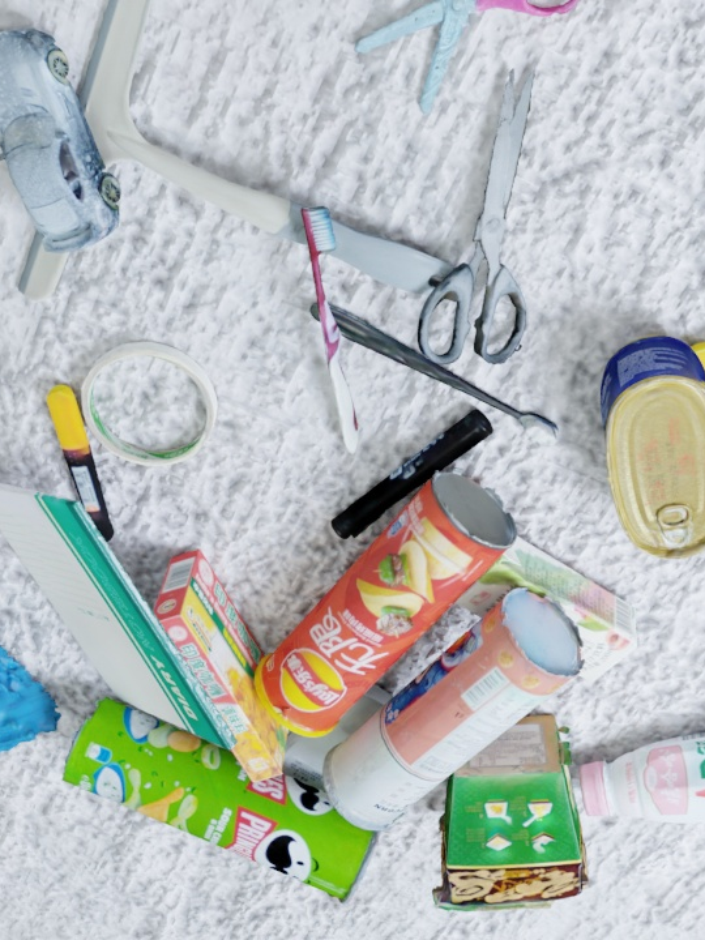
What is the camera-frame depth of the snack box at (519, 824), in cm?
89.8
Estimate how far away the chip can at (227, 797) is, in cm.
89.9
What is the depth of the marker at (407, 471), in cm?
79.5
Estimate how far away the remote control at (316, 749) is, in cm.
92.5
